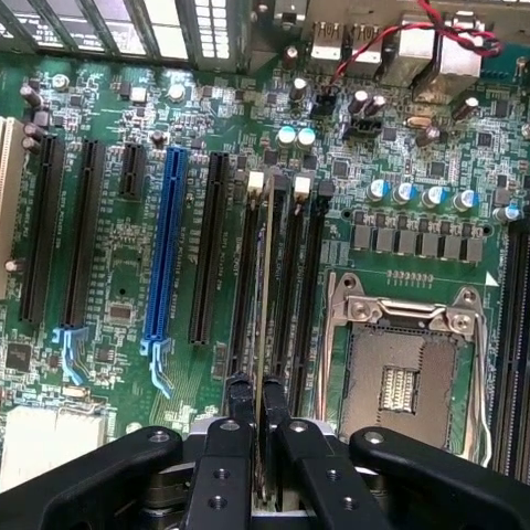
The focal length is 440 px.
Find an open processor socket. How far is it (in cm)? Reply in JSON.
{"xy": [401, 371], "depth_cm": 20.2}
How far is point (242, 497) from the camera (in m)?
0.08
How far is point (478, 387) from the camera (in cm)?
20.1
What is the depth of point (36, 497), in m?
0.08
